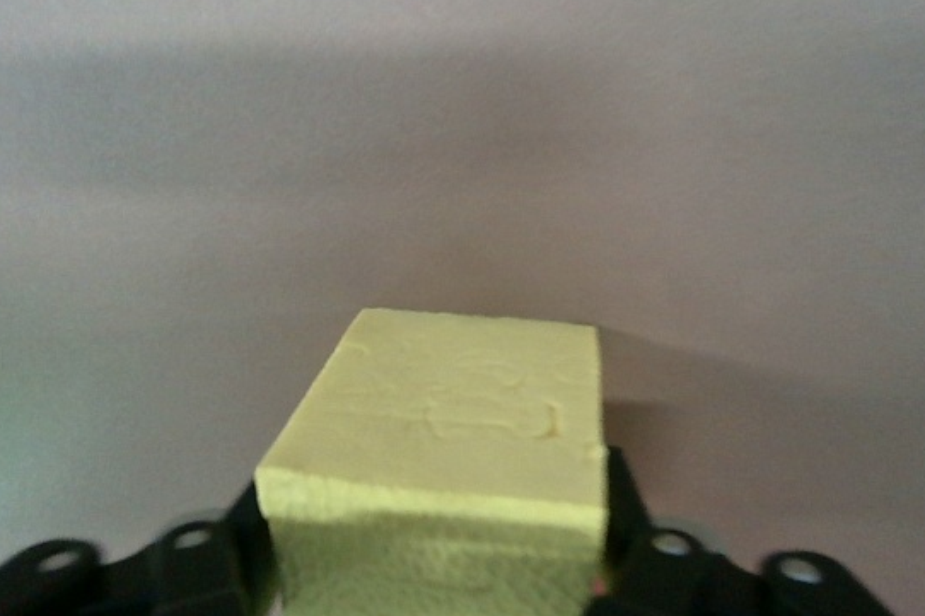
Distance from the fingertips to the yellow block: 2.4 inches.
